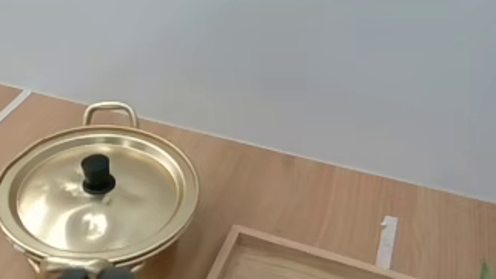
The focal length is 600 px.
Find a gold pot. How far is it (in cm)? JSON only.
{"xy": [102, 196], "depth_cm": 48.2}
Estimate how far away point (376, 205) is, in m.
0.581
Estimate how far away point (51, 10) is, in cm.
66.7
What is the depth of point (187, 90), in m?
0.656
